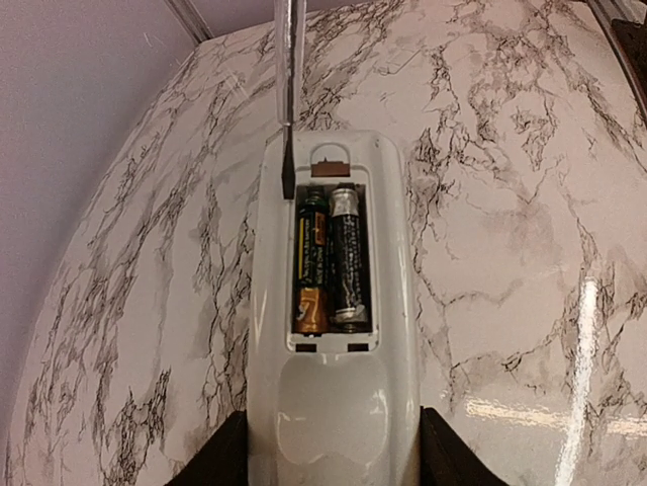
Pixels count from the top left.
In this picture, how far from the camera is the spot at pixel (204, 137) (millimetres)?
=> About 395 mm.
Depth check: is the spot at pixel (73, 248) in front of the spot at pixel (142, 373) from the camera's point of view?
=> No.
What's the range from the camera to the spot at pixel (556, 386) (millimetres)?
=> About 163 mm.
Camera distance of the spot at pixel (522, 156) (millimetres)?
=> About 237 mm.
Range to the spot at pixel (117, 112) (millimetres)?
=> About 494 mm.
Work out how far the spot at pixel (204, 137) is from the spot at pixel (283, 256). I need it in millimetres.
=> About 360 mm.
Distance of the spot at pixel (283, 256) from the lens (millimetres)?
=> About 97 mm.
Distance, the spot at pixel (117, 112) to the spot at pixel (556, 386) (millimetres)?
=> About 691 mm.
